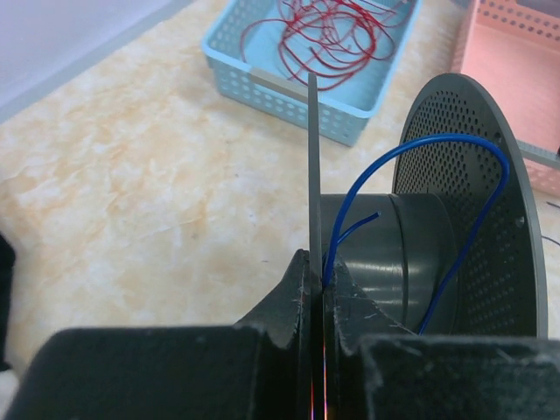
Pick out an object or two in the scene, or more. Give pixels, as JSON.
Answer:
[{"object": "blue wire", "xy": [504, 171]}]

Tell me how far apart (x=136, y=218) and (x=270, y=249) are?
0.504 ft

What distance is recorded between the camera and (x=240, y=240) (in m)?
0.432

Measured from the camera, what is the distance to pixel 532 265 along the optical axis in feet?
0.341

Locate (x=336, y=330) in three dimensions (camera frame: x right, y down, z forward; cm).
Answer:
(1.1, 2.4, 7.4)

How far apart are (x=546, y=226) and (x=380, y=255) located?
41.5 cm

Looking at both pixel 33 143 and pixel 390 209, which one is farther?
pixel 33 143

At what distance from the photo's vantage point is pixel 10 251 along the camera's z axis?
0.388 metres

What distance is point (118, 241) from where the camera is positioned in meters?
0.427

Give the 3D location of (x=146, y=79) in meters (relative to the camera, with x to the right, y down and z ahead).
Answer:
(-0.171, -0.170, 0.510)

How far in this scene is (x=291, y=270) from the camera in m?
0.121

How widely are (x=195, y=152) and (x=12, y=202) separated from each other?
0.658ft

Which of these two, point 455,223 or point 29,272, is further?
point 29,272

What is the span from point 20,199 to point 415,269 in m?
0.445

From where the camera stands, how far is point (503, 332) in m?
0.119

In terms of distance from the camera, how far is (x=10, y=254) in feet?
1.268

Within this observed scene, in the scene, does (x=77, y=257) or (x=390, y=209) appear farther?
(x=77, y=257)

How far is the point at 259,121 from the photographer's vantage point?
49.2cm
